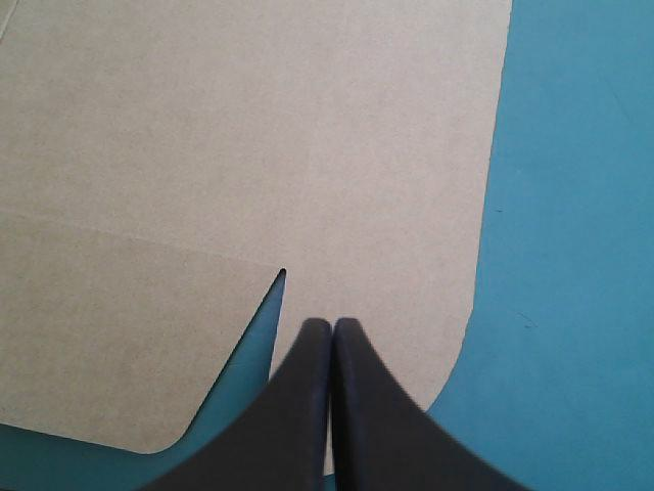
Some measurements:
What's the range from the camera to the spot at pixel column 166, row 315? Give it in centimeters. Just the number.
26.0
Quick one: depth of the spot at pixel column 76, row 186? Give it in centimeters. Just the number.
27.2
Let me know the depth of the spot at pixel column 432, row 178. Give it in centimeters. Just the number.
28.7
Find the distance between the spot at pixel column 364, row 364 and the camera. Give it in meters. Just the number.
0.095
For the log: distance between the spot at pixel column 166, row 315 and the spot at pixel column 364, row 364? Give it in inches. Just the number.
7.4
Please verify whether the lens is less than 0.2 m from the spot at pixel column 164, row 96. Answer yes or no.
no
